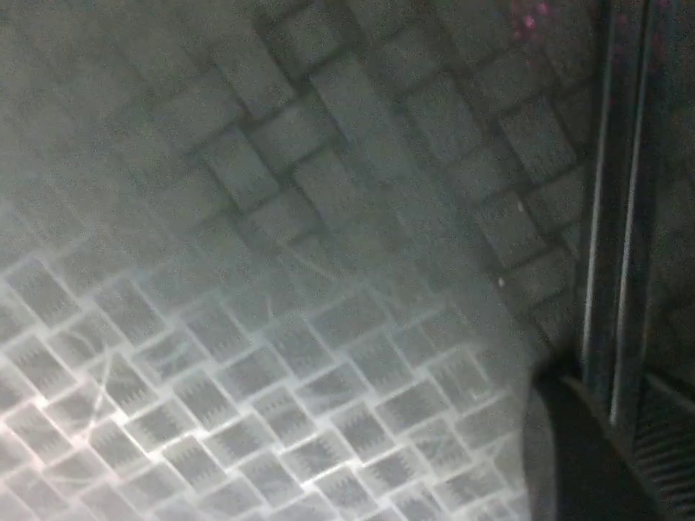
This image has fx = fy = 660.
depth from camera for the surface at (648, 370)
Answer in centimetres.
Around 11.1 cm.
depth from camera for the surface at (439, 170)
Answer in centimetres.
Around 10.2 cm.
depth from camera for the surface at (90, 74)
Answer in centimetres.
Around 9.9 cm.
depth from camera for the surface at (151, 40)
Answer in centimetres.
Around 9.7 cm.
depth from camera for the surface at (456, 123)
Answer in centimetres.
Around 10.0 cm.
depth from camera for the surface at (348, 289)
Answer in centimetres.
Around 11.1 cm.
